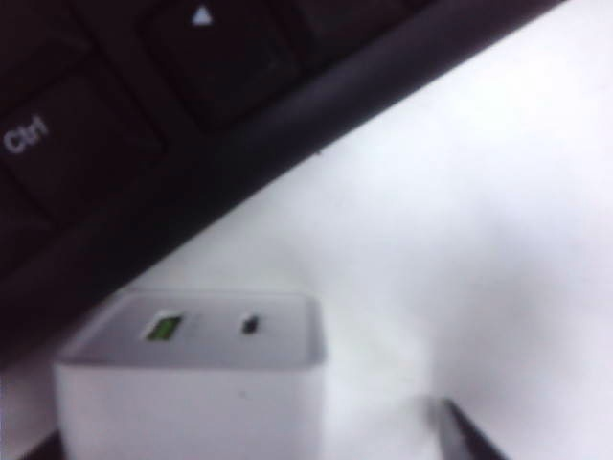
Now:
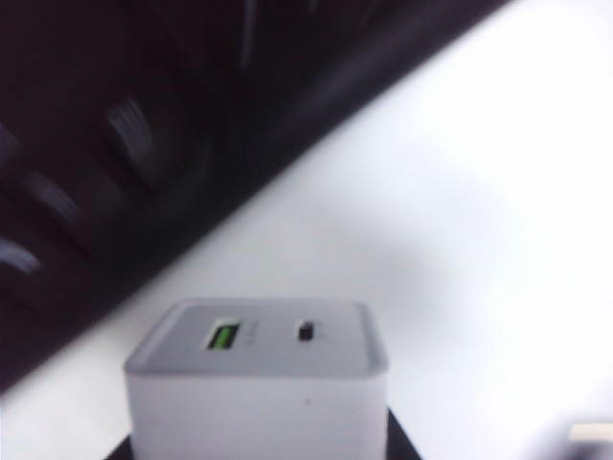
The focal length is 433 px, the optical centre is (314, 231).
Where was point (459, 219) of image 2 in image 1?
[542, 259]
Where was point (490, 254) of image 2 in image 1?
[577, 310]
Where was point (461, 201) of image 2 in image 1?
[550, 233]
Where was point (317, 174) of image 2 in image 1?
[335, 175]
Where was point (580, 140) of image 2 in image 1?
out of view
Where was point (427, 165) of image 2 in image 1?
[510, 174]
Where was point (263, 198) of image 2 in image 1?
[246, 205]
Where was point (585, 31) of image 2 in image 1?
out of view
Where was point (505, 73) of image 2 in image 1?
out of view
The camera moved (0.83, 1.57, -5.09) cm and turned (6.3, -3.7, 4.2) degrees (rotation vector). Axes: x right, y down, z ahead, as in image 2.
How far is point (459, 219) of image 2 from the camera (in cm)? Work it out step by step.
In image 1: (542, 259)
Lens distortion: small
Corrected for the turn = (542, 259) rotated by (-6.3, 3.7, -4.2) degrees = (585, 291)
Shift in x = 585 − 459 = 126 px
Pixels from centre = 585 − 314 = 271 px
Depth = (focal length × move right − pixels from centre × move ahead) / shift = (433 × 0.83 − 271 × (-5.09)) / 126 = (359.39 − (-1379.39)) / 126 = 1738.78 / 126 = 13.8 cm
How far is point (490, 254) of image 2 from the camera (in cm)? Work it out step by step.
In image 1: (577, 310)
Lens distortion: small
Corrected for the turn = (577, 310) rotated by (-6.3, 3.7, -4.2) degrees = (632, 343)
Shift in x = 632 − 490 = 142 px
Pixels from centre = 632 − 314 = 318 px
Depth = (focal length × move right − pixels from centre × move ahead) / shift = (433 × 0.83 − 318 × (-5.09)) / 142 = (359.39 − (-1618.62)) / 142 = 1978.01 / 142 = 13.9 cm
